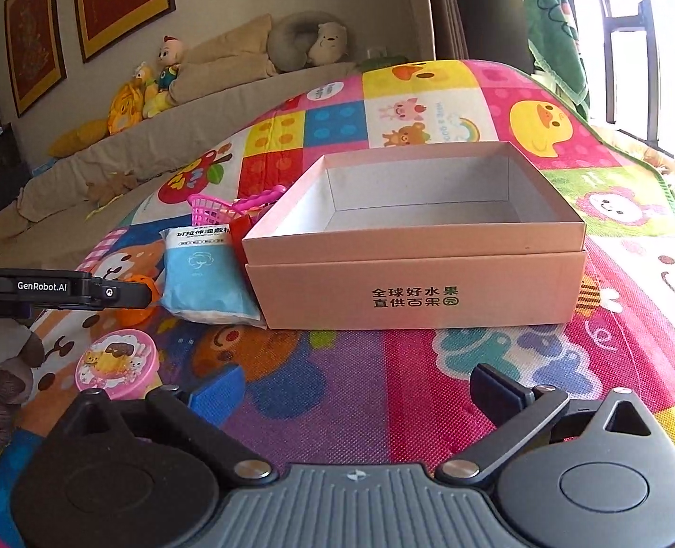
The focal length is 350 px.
depth of the point at (361, 392)
[a] 12.1 cm
[b] 17.8 cm
[c] 26.2 cm
[d] 8.2 cm

b

depth of the point at (541, 199)
[a] 22.2 cm
[b] 10.1 cm

a

depth of the pink round tin located at (115, 364)
[a] 16.4 cm
[b] 10.2 cm

a

depth of the beige sofa located at (115, 150)
[a] 136.0 cm
[b] 92.7 cm

a

depth of the point at (496, 114)
[a] 33.5 cm
[b] 67.9 cm
[c] 47.7 cm

c

